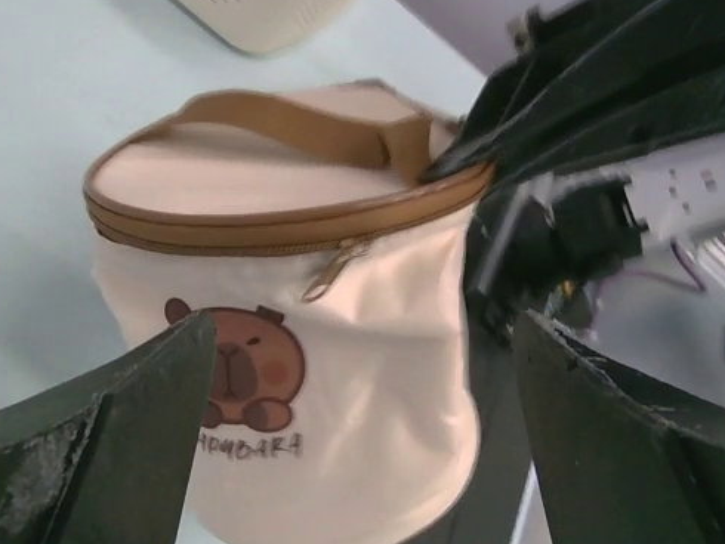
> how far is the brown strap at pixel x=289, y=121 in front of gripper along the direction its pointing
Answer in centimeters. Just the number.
12
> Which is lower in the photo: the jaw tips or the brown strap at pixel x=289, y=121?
the jaw tips
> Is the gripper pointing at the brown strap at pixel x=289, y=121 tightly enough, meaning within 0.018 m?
no
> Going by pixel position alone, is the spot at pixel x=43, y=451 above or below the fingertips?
below
